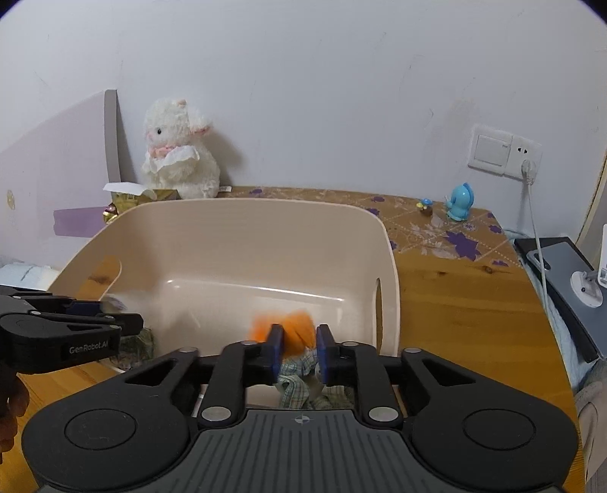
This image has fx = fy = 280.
Q: Range to the surface at <266, 279>? (in cm)
A: 33.4 cm
Q: From the camera's point of view, which is nearer: the surface at <429, 209> or the surface at <144, 144>?
A: The surface at <429, 209>
Q: How far does the surface at <170, 120> sit from the surface at <144, 144>? (in cm)
A: 20.4 cm
